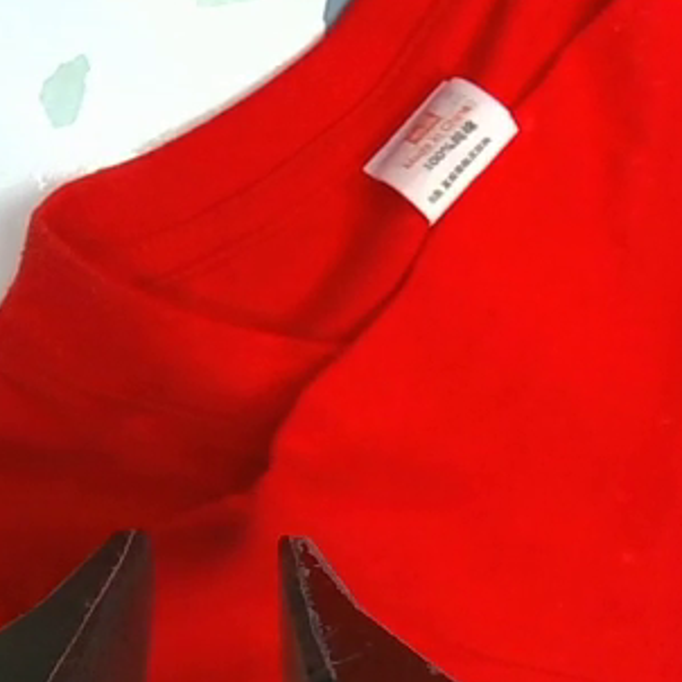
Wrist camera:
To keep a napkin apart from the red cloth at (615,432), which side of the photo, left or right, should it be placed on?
left
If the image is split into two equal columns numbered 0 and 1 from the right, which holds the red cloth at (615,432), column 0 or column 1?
column 0
